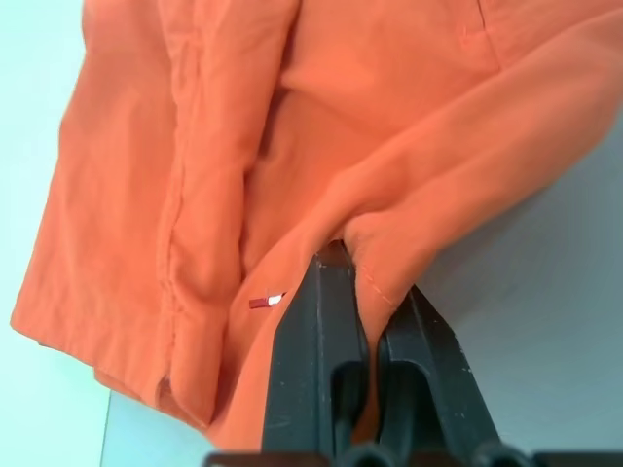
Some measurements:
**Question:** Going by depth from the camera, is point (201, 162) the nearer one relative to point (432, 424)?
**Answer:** no

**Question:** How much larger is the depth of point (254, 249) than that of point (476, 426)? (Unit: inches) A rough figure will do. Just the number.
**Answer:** 3

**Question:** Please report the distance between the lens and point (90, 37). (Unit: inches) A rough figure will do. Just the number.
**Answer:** 7

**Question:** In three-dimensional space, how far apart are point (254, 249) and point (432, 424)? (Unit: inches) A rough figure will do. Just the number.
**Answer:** 4

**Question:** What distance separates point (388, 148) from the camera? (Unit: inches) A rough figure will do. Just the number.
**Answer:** 3

